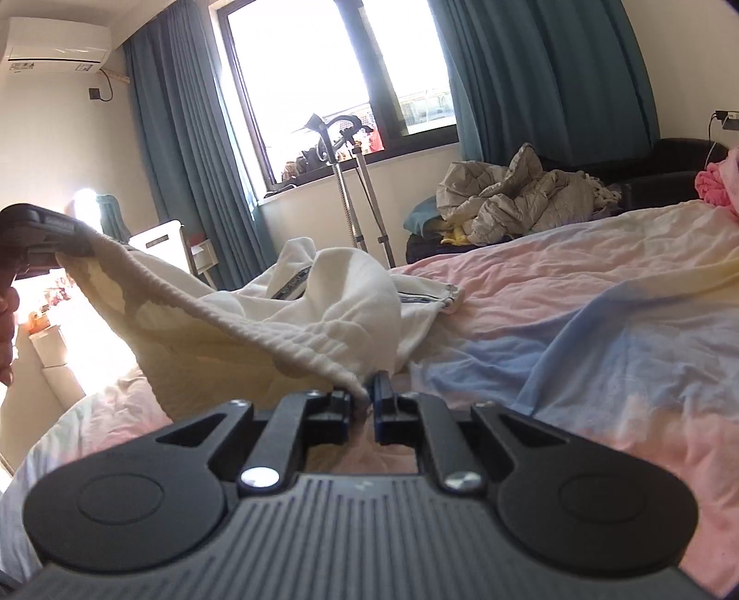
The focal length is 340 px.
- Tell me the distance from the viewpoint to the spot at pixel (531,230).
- approx. 113.1 cm
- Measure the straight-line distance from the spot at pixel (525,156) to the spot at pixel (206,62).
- approx. 179.2 cm
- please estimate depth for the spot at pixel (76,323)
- approx. 95.9 cm
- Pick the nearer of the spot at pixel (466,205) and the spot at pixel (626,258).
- the spot at pixel (626,258)
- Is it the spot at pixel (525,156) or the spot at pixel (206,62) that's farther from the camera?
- the spot at pixel (206,62)
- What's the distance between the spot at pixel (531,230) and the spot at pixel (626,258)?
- approx. 70.6 cm
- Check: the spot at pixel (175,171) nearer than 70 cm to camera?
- no
